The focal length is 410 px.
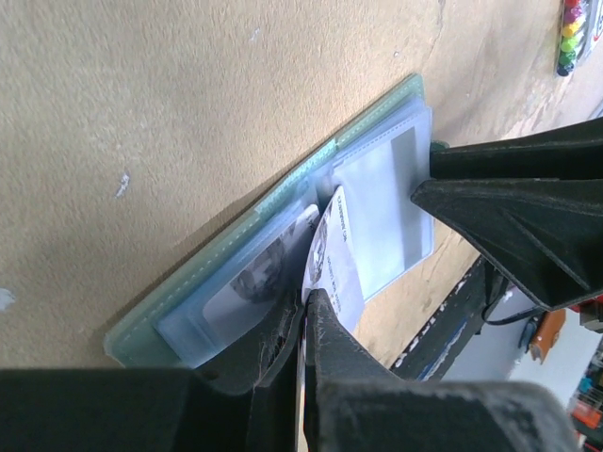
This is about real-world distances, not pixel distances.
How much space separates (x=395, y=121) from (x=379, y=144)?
0.044ft

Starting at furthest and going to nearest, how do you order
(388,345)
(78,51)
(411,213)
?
(388,345) > (411,213) > (78,51)

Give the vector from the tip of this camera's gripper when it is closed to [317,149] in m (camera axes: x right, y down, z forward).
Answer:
(0.004, -0.055, 0.002)

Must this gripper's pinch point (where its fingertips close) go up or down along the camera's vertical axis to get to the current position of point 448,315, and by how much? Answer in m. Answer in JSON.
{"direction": "down", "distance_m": 0.052}

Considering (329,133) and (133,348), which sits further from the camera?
(329,133)

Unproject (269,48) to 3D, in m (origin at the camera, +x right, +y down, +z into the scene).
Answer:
(-0.009, -0.052, 0.120)

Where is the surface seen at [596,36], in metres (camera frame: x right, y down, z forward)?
(0.236, -0.152, 0.307)

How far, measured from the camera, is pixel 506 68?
0.797 ft

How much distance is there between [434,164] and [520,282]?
0.07 metres

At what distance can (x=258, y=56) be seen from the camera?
118 millimetres

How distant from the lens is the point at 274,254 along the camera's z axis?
14.5 centimetres

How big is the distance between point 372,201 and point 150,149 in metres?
0.10

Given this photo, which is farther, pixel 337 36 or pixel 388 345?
pixel 388 345

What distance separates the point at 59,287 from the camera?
0.10m

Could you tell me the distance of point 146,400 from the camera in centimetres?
3.2

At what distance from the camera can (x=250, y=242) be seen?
137 mm

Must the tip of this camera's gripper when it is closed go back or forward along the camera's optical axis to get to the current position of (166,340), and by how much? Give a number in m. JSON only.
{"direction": "back", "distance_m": 0.022}

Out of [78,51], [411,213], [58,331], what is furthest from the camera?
[411,213]

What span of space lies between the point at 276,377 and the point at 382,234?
5.12 inches

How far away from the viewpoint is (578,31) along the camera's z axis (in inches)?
11.12

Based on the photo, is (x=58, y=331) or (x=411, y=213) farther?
(x=411, y=213)

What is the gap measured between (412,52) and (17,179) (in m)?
0.15

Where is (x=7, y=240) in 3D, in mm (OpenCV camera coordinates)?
(-64, 3, 92)

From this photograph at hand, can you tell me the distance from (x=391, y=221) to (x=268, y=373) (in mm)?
130

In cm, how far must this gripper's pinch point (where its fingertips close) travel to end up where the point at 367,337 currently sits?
11.7

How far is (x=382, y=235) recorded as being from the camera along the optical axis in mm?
192

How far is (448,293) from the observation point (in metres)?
0.33
